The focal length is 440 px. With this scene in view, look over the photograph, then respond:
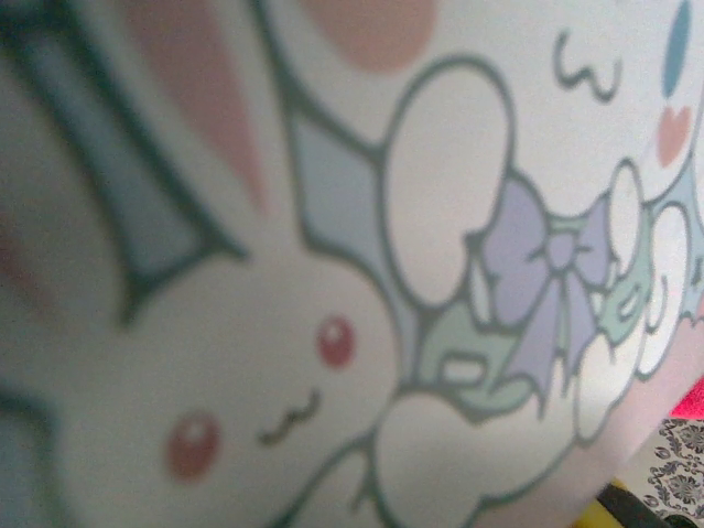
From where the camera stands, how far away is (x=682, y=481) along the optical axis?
497mm

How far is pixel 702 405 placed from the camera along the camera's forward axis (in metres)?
0.255

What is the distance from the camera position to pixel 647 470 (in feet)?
1.698

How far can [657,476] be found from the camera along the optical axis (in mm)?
512

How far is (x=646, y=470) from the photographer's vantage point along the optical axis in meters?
0.518
